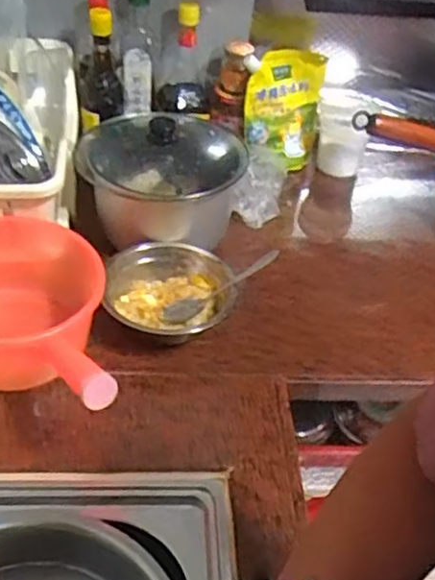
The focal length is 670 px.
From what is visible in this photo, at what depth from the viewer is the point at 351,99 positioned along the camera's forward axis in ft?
3.87

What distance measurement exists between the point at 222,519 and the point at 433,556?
291mm

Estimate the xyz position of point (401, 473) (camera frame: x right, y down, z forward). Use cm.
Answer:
(11.9, 11.9, 42.8)

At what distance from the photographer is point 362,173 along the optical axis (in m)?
1.24

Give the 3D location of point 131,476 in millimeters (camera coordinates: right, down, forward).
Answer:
(-93, 202, 713)

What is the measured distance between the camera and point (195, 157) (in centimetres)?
102.3

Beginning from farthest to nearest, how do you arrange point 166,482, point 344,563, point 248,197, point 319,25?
point 319,25 > point 248,197 > point 166,482 > point 344,563

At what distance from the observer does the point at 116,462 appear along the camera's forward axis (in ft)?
2.36

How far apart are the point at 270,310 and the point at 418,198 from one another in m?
0.52

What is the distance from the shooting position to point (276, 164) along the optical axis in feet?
3.75

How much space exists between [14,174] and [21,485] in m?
0.42

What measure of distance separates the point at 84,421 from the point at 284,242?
18.00 inches

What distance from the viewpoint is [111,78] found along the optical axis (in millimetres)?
1001

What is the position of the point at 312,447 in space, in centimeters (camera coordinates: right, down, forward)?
(15.7, 26.1, 109.4)

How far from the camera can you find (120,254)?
0.90 meters

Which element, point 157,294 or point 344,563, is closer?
point 344,563

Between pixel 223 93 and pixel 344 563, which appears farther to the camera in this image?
pixel 223 93

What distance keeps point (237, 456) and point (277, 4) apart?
0.78 meters

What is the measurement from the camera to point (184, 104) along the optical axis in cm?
109.4

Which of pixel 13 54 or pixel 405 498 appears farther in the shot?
pixel 13 54

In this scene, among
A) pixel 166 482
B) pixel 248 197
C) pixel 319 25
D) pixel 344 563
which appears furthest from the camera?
pixel 319 25

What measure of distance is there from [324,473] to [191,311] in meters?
0.45

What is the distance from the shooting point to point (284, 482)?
2.342ft
